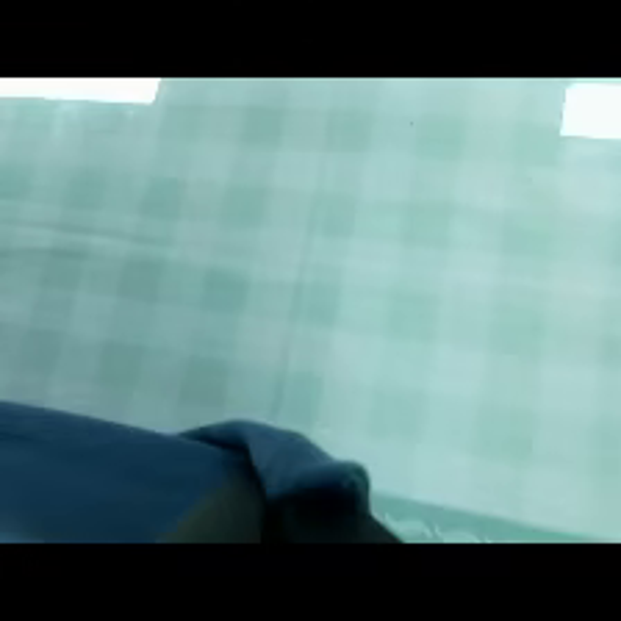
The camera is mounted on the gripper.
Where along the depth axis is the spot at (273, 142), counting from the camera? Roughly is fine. I'd estimate 59 cm.
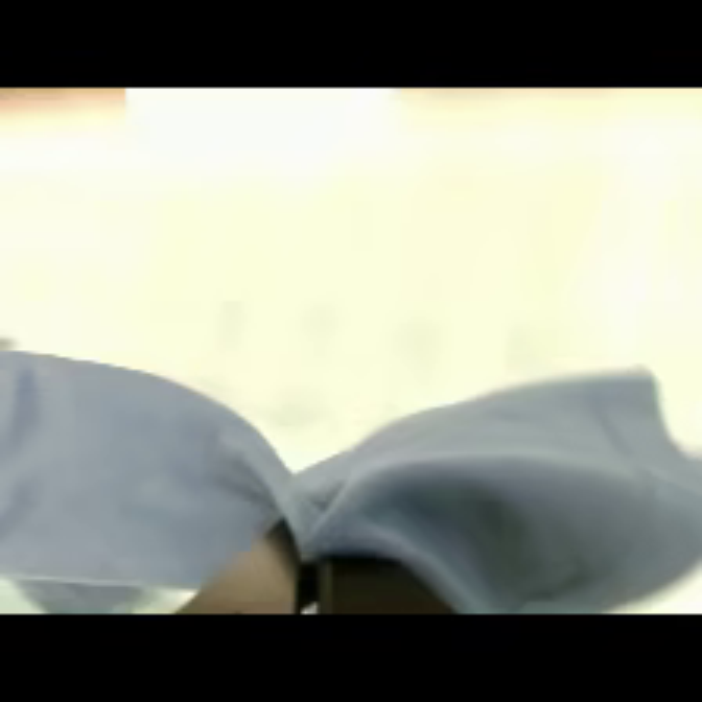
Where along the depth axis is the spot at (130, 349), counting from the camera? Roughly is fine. I'd estimate 60 cm.
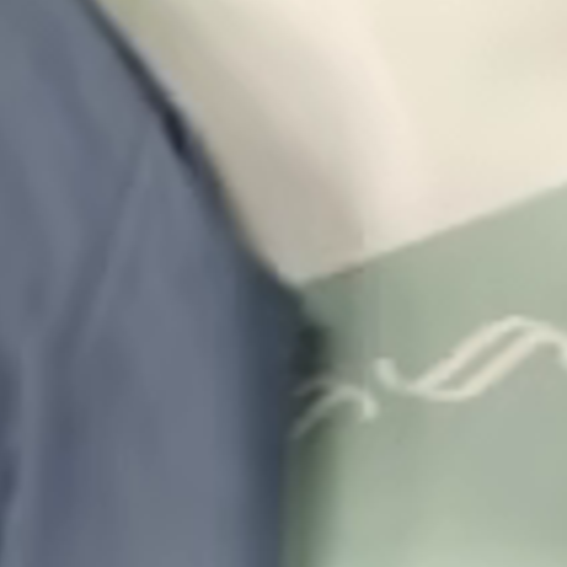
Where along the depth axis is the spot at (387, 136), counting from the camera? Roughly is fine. I'd estimate 18 cm.
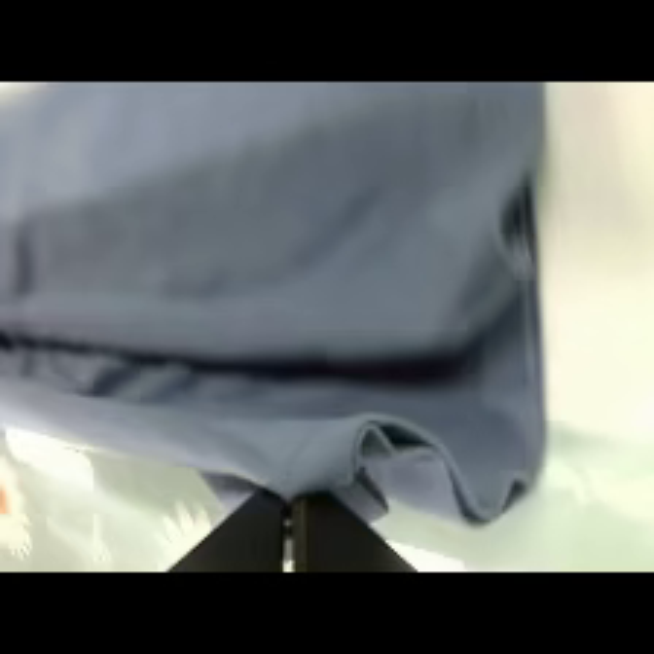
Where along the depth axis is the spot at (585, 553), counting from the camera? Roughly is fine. I'd estimate 23 cm.
